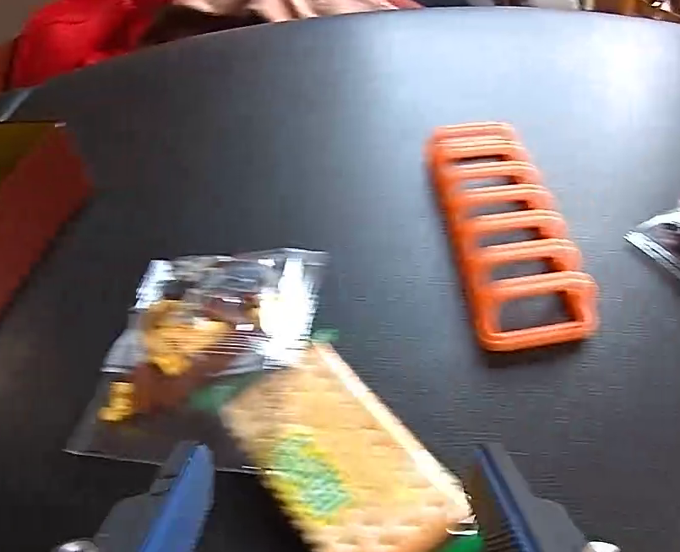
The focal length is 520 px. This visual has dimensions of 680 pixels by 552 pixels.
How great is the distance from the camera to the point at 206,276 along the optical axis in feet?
0.781

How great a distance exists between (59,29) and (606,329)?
0.820 m

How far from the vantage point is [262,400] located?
18.4cm

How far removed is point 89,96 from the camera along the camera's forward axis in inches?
16.81

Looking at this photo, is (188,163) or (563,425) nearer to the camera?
(563,425)

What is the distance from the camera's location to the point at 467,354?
206mm

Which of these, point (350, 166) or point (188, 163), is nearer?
point (350, 166)

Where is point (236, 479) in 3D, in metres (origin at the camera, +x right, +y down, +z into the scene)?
(-0.039, 0.077, 0.183)

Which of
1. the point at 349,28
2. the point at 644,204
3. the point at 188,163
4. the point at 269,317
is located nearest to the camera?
the point at 269,317

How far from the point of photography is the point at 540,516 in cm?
8.1

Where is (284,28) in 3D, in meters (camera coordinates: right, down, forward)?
(-0.051, -0.230, 0.441)

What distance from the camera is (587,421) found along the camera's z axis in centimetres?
17.9

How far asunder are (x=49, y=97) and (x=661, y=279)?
54.3 cm

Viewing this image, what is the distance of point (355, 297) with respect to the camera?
9.17 inches

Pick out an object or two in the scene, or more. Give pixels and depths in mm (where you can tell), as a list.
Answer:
- orange rack [509, 245]: 220 mm
- clear snack bag [211, 329]
- table [339, 127]: 322 mm

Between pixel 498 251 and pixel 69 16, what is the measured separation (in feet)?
2.709

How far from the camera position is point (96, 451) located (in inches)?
7.65

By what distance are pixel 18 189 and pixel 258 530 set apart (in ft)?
0.748
